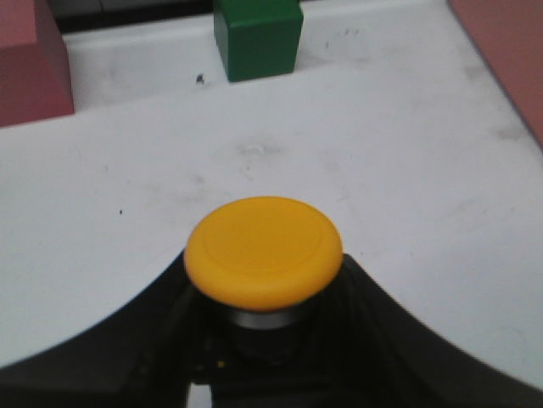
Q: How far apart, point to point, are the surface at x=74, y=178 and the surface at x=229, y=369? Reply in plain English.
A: The distance separating the surface at x=74, y=178 and the surface at x=229, y=369 is roughly 18.7cm.
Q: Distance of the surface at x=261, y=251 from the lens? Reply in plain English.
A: The depth at the surface at x=261, y=251 is 9.8cm.
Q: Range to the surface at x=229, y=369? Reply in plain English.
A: The range from the camera to the surface at x=229, y=369 is 10.7cm.
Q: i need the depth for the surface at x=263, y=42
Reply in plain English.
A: The surface at x=263, y=42 has a depth from the camera of 26.8cm.
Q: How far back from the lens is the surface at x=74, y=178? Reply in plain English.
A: In this image, the depth of the surface at x=74, y=178 is roughly 25.1cm.
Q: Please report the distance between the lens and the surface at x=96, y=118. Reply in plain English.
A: The range from the camera to the surface at x=96, y=118 is 27.2cm.
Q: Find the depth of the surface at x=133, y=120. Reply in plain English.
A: The distance between the lens and the surface at x=133, y=120 is 27.4cm.
